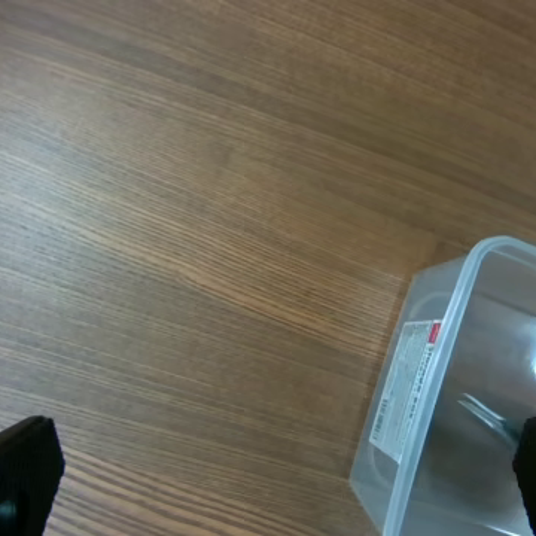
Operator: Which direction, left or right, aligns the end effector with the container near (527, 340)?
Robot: Confirmed: right.
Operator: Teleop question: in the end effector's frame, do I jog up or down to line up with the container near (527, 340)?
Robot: You'd move down.
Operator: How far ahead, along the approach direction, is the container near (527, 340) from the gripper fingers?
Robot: I'd say 23.4 cm.
